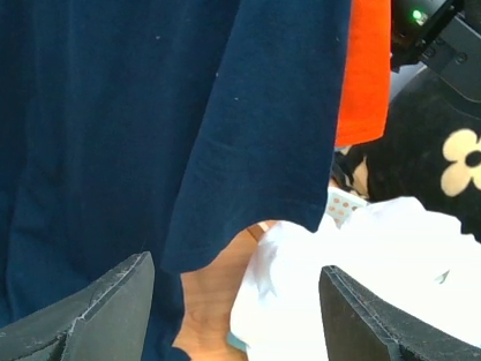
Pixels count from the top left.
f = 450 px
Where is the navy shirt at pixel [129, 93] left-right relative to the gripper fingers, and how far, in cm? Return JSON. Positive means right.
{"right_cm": -8.3}
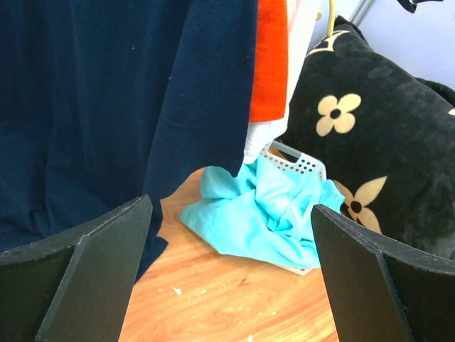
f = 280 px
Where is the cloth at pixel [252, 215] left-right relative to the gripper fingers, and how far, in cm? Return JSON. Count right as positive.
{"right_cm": 3.1}
